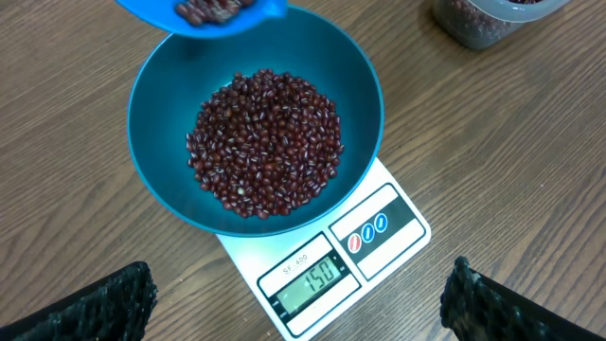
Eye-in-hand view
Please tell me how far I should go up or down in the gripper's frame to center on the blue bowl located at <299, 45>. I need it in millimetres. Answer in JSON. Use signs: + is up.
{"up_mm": 54}
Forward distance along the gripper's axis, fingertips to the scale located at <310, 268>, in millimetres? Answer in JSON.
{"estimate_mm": 121}
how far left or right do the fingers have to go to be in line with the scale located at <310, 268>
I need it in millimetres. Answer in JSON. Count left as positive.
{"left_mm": -6}
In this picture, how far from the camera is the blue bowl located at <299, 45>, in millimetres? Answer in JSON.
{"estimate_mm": 249}
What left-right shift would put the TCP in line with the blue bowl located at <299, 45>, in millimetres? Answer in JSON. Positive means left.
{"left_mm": 3}
